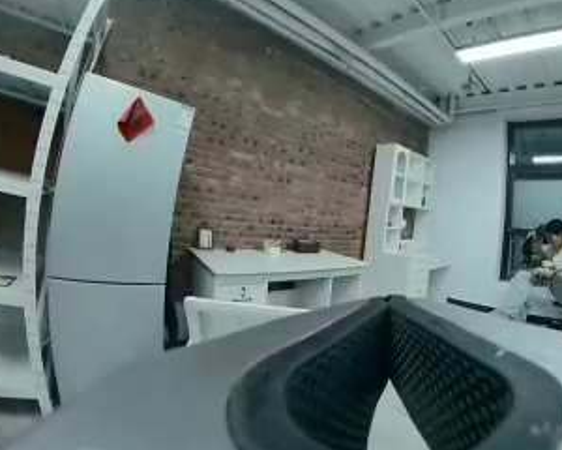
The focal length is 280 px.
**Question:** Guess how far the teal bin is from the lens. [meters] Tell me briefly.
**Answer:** I can't spot any teal bin.

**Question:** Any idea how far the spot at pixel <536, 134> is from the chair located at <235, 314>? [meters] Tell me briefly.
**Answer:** Estimated: 3.89 m.

